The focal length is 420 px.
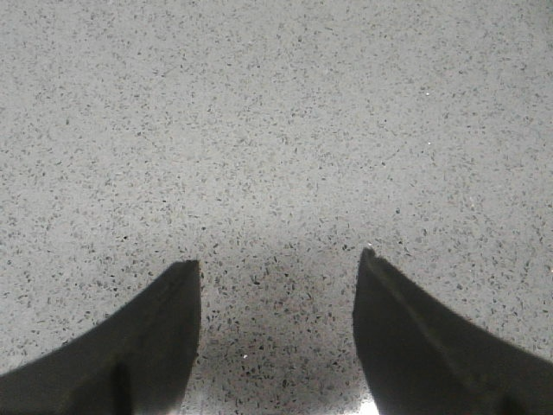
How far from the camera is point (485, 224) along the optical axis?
262 millimetres

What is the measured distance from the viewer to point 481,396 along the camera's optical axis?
63 millimetres

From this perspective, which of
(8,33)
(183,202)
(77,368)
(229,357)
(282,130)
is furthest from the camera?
(8,33)

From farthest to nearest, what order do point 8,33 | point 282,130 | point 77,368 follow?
1. point 8,33
2. point 282,130
3. point 77,368

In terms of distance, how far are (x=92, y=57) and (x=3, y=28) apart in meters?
0.073

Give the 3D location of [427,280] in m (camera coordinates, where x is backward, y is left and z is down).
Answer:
(-0.248, -0.088, 0.054)

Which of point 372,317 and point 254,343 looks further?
point 254,343

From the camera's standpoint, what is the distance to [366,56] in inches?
12.07

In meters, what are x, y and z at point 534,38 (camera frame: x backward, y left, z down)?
(-0.315, -0.190, -0.111)

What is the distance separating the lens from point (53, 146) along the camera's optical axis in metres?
0.276

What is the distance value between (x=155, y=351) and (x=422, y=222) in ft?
0.693

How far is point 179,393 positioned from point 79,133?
22.6cm

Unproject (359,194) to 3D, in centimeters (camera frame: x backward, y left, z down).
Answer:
(-26.8, -5.2, 0.4)

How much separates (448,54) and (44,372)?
1.037 ft

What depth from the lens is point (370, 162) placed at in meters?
0.276

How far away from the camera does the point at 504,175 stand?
27.4cm

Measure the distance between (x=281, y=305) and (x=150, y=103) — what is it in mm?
160

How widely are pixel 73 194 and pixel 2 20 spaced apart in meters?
0.157

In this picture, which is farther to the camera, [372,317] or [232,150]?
[232,150]

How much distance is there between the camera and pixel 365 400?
225mm

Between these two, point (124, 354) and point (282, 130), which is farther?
point (282, 130)

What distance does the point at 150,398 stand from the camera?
8.3cm

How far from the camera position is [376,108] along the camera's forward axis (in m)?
0.291
